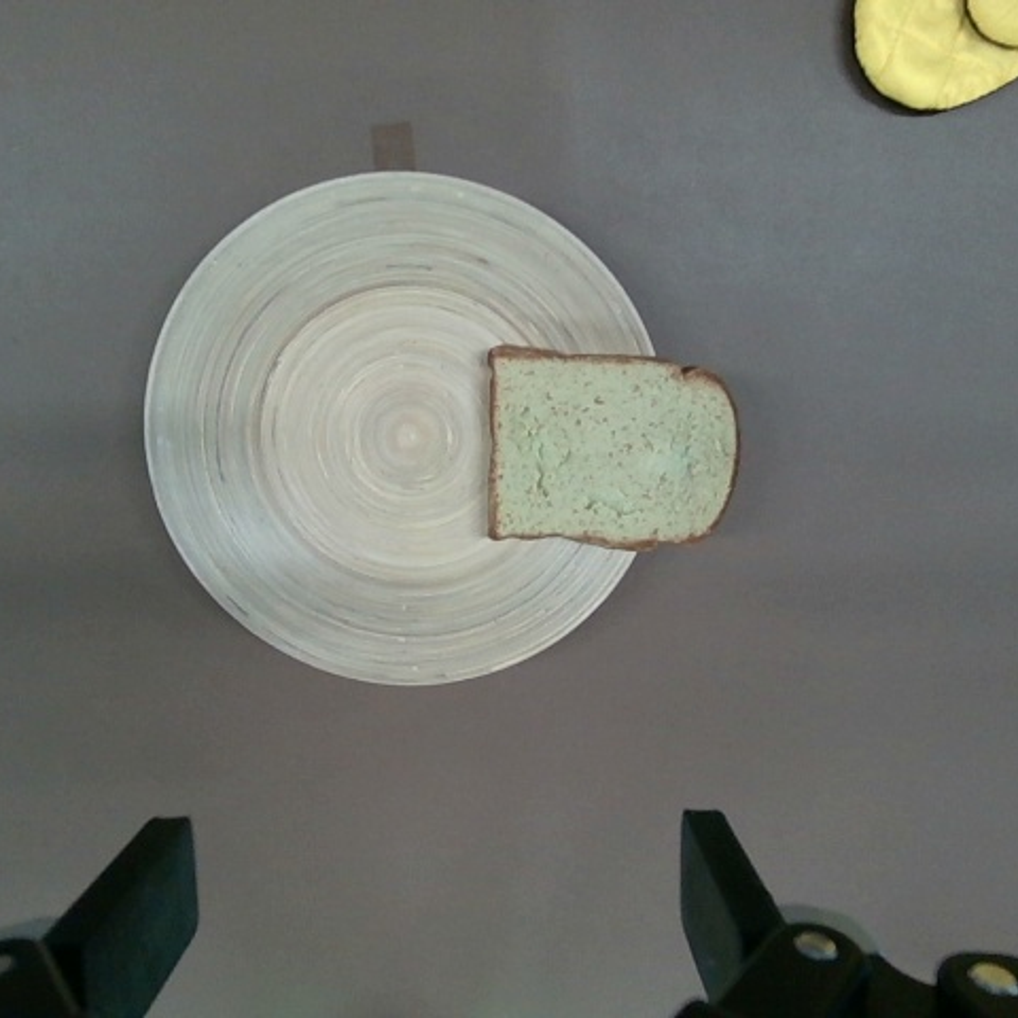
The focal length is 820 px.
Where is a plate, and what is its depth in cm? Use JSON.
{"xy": [314, 404], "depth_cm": 50.0}
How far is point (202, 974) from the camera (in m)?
0.607
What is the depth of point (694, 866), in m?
0.140
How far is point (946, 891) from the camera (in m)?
0.619
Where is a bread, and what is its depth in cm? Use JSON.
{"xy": [611, 446], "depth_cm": 47.0}
